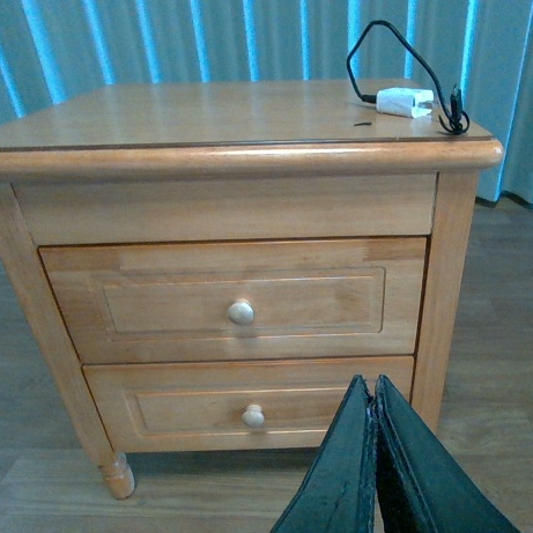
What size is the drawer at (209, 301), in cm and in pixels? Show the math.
Actual size ≈ 36.6 cm
Opposite edges: (59, 305), (419, 296)
Size in the image = √((419 − 59)² + (305 − 296)²) = 360 px
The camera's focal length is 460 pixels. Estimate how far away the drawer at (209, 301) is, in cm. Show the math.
Distance = focal length × actual size / size in the image = 460 × 36.6 / 360 = 46.8 cm
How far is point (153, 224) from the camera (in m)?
0.421
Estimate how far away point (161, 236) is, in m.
0.427
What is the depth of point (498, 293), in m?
1.092
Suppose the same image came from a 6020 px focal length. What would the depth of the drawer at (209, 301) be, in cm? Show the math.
Distance = focal length × actual size / size in the image = 6020 × 36.6 / 360 = 612.0 cm
